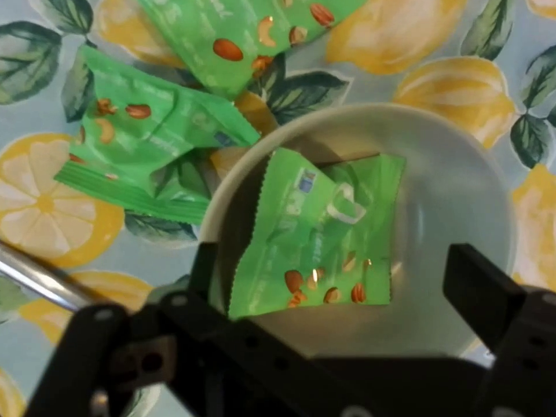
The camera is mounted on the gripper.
closest to lens, point <268, 223> or point <360, 251> - Point <268, 223>
point <278, 110> depth - 23 cm
distance from camera to point <108, 323> - 10 cm
